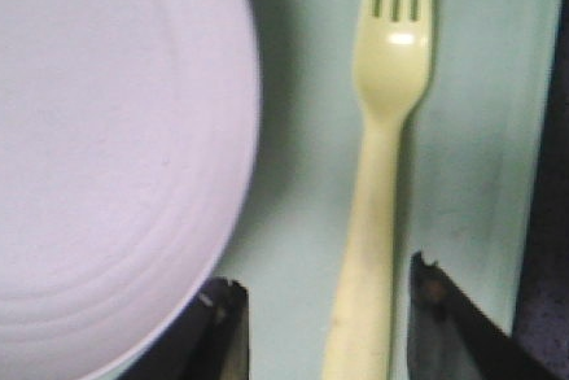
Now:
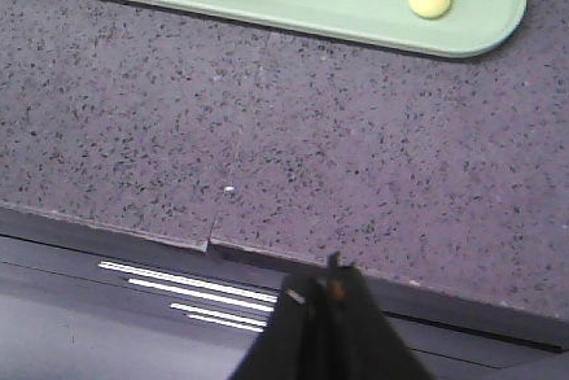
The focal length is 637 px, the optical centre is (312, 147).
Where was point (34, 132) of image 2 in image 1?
out of view
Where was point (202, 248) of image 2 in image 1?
out of view
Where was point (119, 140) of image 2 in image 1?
out of view
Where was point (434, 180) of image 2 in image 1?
out of view
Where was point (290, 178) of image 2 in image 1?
out of view
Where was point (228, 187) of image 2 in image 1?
out of view
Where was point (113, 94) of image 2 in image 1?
out of view
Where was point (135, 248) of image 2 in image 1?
out of view
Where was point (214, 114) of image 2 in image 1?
out of view
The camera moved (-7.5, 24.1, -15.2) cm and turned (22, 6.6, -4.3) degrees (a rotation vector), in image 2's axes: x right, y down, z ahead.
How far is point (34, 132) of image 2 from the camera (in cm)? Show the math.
Match in image 1: out of view, so can't triangulate
Estimated depth ≈ 32.0 cm
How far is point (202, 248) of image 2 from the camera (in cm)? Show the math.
Match in image 1: out of view, so can't triangulate
Estimated depth ≈ 29.7 cm
